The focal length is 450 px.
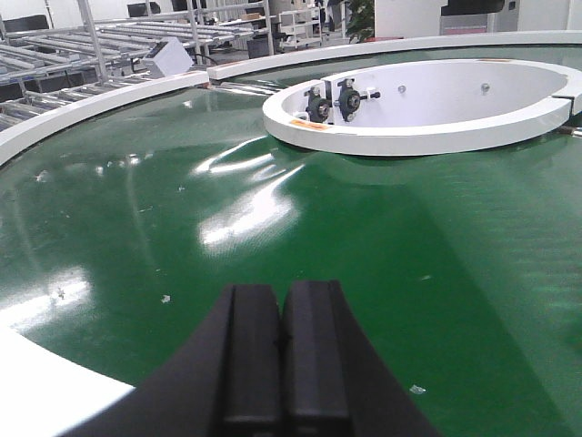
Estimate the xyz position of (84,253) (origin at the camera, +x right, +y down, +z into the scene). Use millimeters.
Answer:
(-216, 60, 491)

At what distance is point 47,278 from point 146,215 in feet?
0.466

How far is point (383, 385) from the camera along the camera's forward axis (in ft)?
0.266

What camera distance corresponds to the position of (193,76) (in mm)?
1397

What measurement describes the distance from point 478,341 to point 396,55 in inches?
54.46

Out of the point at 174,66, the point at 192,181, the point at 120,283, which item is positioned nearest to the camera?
the point at 120,283

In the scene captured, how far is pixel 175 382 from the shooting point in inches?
3.17

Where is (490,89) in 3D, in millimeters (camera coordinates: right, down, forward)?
(479, -250, 1045)

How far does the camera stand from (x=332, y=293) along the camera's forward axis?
108mm

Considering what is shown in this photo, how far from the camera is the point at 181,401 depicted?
75 mm

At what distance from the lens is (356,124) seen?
3.743 ft

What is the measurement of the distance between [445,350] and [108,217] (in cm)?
43.3

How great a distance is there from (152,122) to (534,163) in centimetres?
77.2

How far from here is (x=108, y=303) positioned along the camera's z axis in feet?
1.312

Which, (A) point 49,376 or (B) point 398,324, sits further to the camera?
(B) point 398,324

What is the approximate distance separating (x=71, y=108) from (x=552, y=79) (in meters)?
1.049

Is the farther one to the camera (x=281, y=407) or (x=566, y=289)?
(x=566, y=289)

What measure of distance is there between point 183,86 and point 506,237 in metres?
1.142

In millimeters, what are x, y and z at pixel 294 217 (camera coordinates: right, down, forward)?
(13, 22, 515)

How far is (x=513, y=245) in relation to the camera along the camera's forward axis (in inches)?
16.35

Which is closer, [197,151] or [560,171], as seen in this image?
[560,171]

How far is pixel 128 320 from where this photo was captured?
375 mm

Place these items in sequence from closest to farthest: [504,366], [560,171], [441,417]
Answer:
[441,417], [504,366], [560,171]
